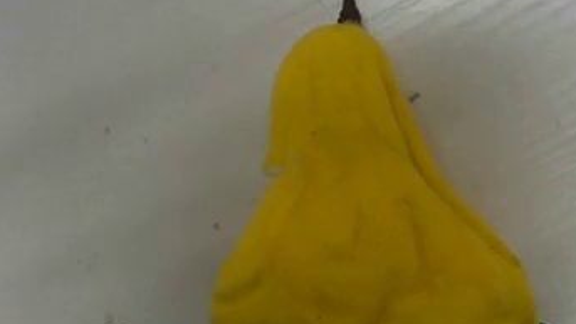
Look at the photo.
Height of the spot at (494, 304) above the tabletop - 4.5 centimetres.
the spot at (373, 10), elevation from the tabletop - 0.0 centimetres.
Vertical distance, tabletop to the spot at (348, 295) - 5.0 centimetres.
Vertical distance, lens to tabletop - 16.0 centimetres.
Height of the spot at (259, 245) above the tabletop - 4.1 centimetres.
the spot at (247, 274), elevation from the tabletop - 4.5 centimetres.
